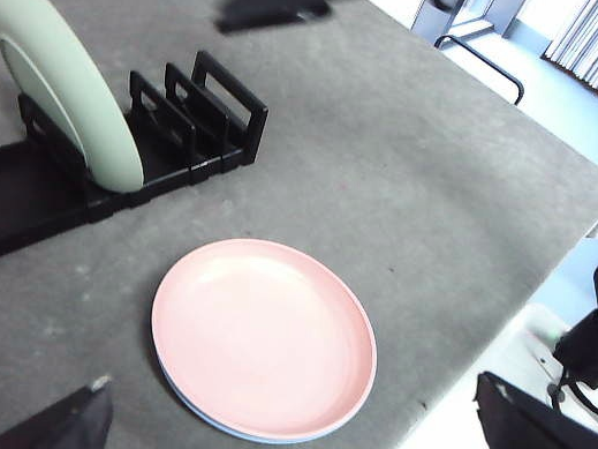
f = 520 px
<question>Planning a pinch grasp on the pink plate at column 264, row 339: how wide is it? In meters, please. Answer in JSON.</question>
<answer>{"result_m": 0.199}</answer>
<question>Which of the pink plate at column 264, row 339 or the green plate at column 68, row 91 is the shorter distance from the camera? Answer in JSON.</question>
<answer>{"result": "green plate"}</answer>
